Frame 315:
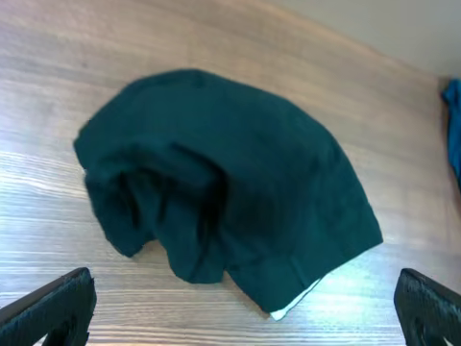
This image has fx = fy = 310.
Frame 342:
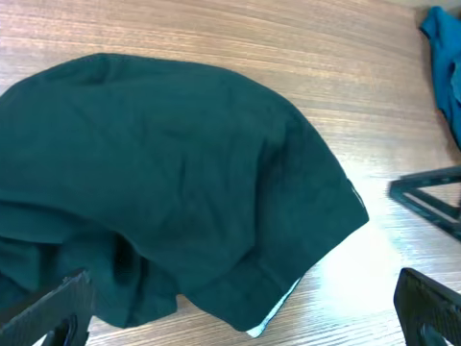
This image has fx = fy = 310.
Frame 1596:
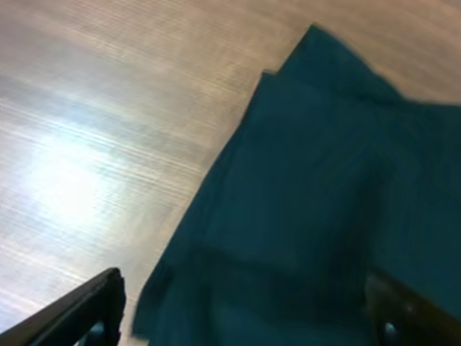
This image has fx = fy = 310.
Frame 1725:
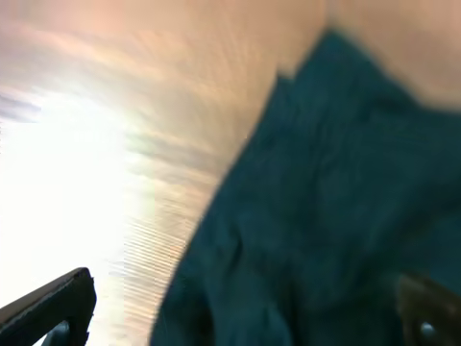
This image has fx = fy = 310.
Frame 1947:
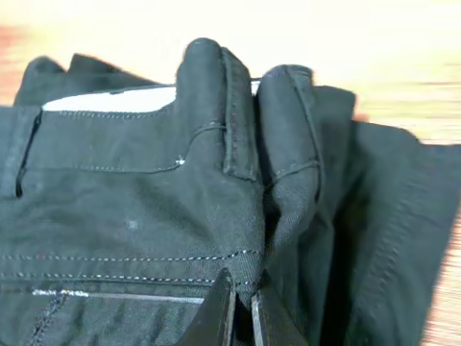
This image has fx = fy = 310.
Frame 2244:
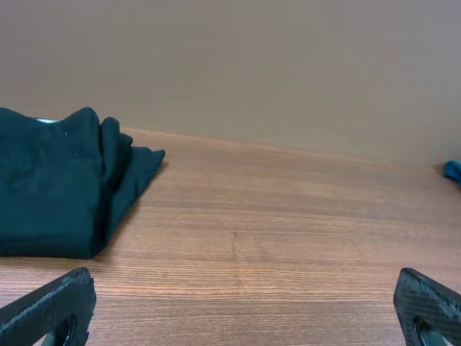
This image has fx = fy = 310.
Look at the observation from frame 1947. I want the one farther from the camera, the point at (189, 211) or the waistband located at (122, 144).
The waistband located at (122, 144) lies farther out.
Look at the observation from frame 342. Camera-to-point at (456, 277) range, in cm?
It's roughly 43.2 cm from the lens.
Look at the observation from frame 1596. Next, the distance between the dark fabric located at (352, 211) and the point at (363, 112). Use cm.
roughly 8.6 cm
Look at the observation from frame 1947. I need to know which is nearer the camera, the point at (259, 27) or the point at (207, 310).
That's the point at (207, 310).
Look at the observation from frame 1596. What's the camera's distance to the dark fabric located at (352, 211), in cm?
Somewhere near 23.6 cm.
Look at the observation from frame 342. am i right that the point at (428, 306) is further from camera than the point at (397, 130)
No.
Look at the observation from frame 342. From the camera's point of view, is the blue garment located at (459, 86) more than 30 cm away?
Yes.
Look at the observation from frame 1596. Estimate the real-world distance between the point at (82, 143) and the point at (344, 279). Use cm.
Best guess: 21.3 cm.
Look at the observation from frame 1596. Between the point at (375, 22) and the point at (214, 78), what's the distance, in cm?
~16.1 cm
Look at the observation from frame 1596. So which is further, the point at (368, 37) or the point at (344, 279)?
The point at (368, 37) is deeper.
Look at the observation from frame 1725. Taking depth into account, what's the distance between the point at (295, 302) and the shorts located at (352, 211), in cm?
The distance is about 7.9 cm.
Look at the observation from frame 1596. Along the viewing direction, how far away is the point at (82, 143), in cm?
It's roughly 22.4 cm from the lens.
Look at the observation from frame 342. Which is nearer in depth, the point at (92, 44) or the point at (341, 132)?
The nearer one is the point at (92, 44).
